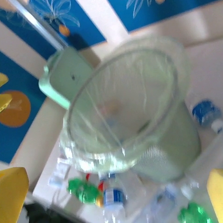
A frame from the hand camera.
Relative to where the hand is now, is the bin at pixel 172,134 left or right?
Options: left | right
right
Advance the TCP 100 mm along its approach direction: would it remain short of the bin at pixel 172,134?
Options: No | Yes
Yes
